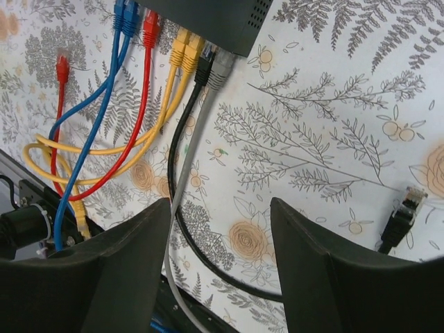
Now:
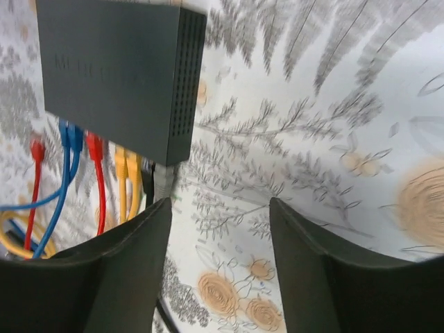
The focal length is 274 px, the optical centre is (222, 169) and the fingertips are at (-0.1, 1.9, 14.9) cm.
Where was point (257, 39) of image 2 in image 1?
[329, 18]
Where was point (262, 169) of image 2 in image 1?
[311, 131]
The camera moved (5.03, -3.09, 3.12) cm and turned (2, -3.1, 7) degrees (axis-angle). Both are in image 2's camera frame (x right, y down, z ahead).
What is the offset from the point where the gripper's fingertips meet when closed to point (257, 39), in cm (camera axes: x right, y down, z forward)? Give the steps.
Same point in image 1: (329, 18)
Lens distortion: small
With the camera's turn undone = (329, 18) rotated by (-2, 3.1, -7) degrees = (325, 15)
Shift in x = 325 - 257 = 68 px
Pixels from centre = 325 - 222 = 103 px
Depth = (focal length * move right - pixels from centre * move ahead) / shift = (274 * 5.03 - 103 * 3.12) / 68 = (1378.22 - 321.36) / 68 = 1056.86 / 68 = 15.5 cm
Right of the camera = (x - centre x) * depth / focal length = (257 - 222) * 15.5 / 274 = 2.0 cm
Down from the camera = (y - centre y) * depth / focal length = (39 - 169) * 15.5 / 274 = -7.4 cm
From the fingertips = (right, down, depth) - fingertips = (2.0, -7.4, 15.5) - (-0.1, 1.9, 14.9) = (2.1, -9.3, 0.6) cm
Between the fingers? no
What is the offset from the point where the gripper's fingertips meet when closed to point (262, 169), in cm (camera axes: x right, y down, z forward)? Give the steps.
Same point in image 1: (311, 131)
Lens distortion: small
With the camera's turn undone = (311, 131) rotated by (-2, 3.1, -7) degrees = (322, 128)
Shift in x = 322 - 262 = 60 px
Pixels from centre = 322 - 222 = 100 px
Depth = (focal length * move right - pixels from centre * move ahead) / shift = (274 * 5.03 - 100 * 3.12) / 60 = (1378.22 - 312) / 60 = 1066.22 / 60 = 17.8 cm
Right of the camera = (x - centre x) * depth / focal length = (262 - 222) * 17.8 / 274 = 2.6 cm
Down from the camera = (y - centre y) * depth / focal length = (169 - 169) * 17.8 / 274 = 0.0 cm
From the fingertips = (right, down, depth) - fingertips = (2.6, 0.0, 17.8) - (-0.1, 1.9, 14.9) = (2.7, -1.9, 2.9) cm
Between the fingers? no
